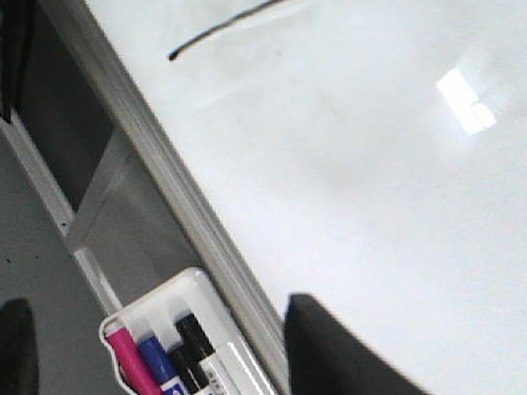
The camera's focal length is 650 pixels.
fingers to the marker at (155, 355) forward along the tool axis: 10.5 in
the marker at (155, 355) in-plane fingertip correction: Left: 0.2 in / down: 8.0 in
